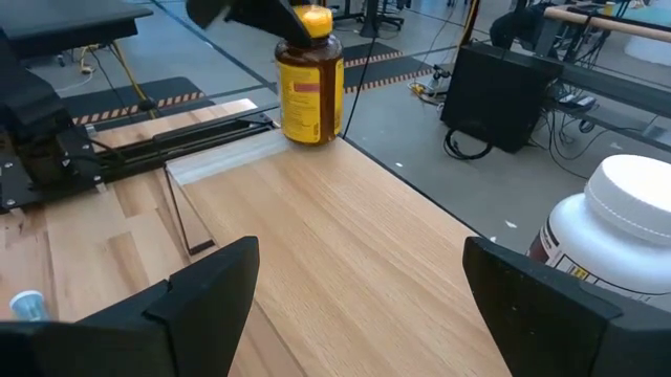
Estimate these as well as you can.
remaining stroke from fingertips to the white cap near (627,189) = 0.053 m
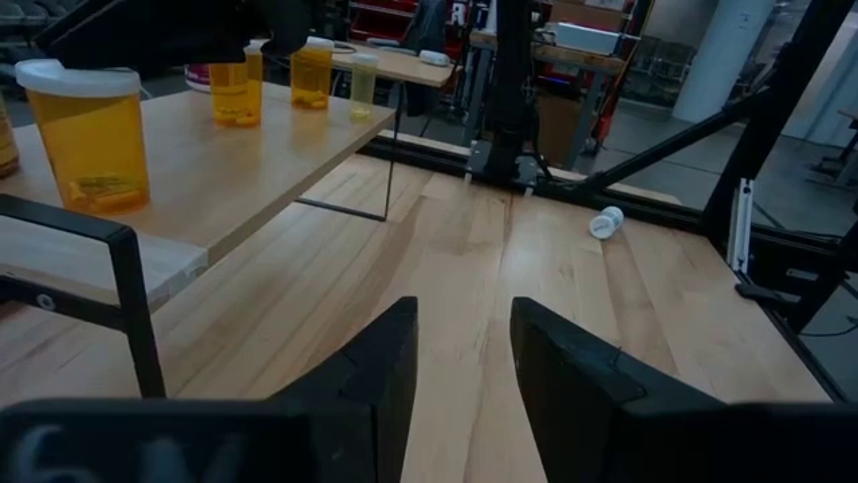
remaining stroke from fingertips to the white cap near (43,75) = 0.099 m
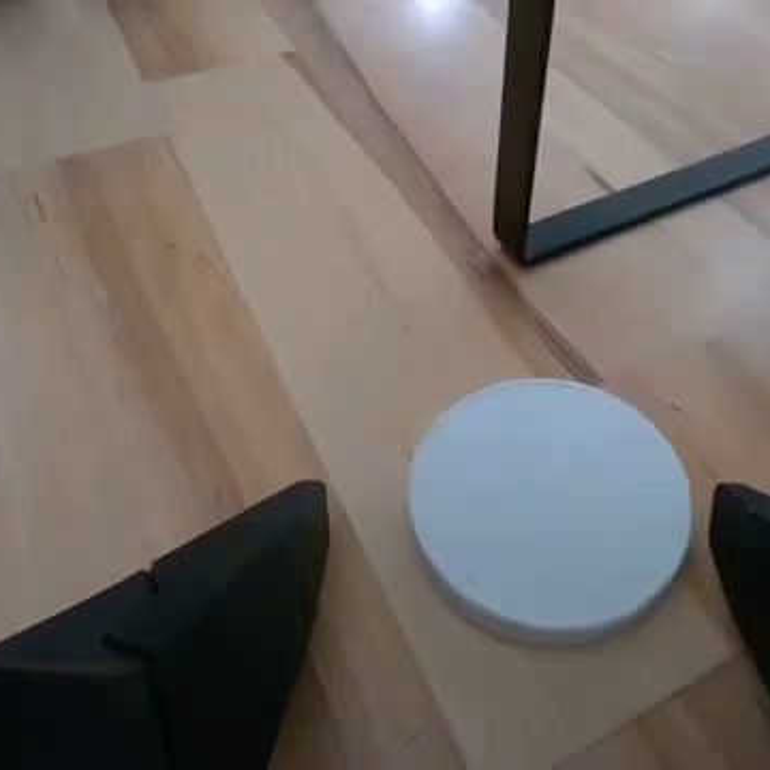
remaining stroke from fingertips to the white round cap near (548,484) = 0.006 m
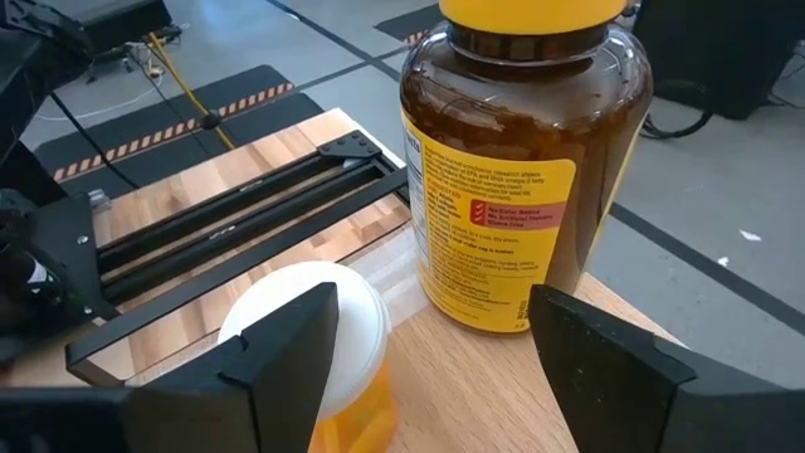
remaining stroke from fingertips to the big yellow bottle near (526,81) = 0.010 m
